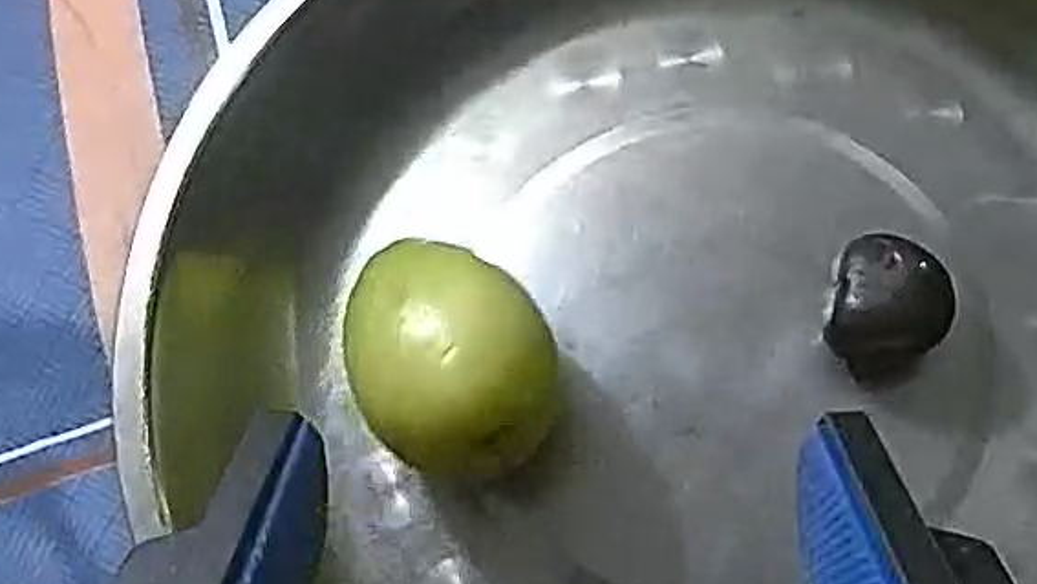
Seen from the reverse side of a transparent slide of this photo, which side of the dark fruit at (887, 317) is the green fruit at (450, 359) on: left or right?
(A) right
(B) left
(A) right
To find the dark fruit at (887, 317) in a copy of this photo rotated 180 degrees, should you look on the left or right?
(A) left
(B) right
(A) left
